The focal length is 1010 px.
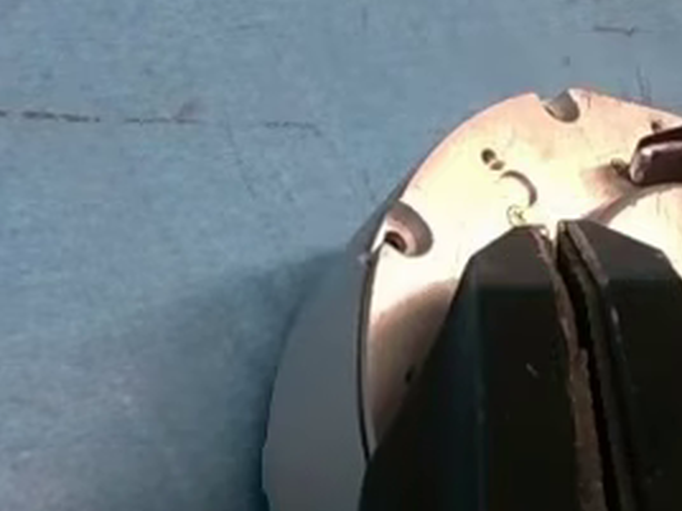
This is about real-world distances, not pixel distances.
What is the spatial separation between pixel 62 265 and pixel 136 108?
1.22 inches

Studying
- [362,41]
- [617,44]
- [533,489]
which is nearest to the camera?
[533,489]

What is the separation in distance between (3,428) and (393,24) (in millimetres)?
110

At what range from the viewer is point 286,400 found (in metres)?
0.12

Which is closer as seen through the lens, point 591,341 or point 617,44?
point 591,341

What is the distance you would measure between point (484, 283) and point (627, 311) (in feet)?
0.04

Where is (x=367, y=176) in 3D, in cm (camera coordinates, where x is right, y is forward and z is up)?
(0.5, 17.0, 1.3)

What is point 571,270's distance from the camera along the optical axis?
86 mm

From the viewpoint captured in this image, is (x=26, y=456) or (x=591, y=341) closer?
(x=591, y=341)

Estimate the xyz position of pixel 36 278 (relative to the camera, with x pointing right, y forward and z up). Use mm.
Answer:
(-38, 134, -3)

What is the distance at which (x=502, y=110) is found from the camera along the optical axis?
0.13m

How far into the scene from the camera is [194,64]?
0.17 meters

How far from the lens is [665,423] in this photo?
6.7cm

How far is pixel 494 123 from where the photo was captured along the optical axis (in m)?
0.13

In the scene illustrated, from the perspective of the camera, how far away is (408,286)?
10.7 centimetres

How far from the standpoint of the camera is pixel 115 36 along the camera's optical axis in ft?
0.53

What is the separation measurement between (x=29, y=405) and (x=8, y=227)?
0.03 metres

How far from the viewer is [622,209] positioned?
0.392ft

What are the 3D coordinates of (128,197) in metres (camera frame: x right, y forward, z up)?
(-0.030, 0.147, 0.009)

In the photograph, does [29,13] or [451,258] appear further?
[29,13]

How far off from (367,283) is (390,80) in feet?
0.29

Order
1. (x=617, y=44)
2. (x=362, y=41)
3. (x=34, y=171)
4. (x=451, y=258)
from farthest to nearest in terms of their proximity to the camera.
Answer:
(x=617, y=44) > (x=362, y=41) > (x=34, y=171) > (x=451, y=258)

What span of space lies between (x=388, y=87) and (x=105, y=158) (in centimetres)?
5.8
